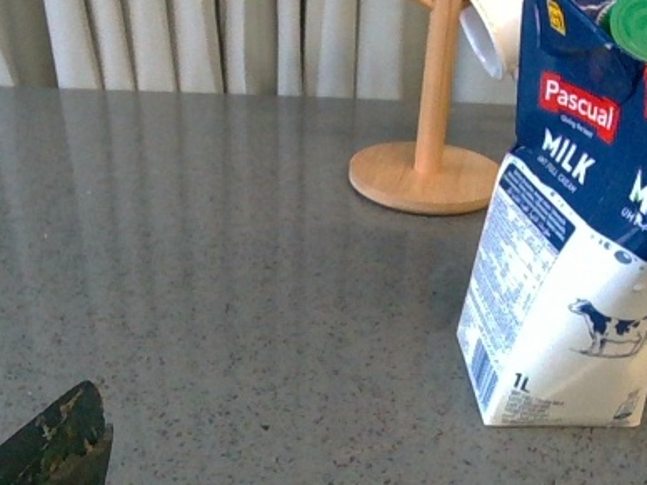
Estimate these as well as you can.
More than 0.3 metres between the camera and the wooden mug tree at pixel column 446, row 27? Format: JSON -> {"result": true}
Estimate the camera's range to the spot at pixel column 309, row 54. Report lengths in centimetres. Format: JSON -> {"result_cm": 71.3}
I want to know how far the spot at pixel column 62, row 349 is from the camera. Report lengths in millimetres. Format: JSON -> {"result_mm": 335}
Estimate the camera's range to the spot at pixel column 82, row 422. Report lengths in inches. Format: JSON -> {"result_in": 3.4}
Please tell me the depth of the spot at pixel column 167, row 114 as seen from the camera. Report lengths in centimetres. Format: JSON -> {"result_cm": 66.5}
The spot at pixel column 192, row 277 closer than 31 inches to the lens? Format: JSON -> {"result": true}
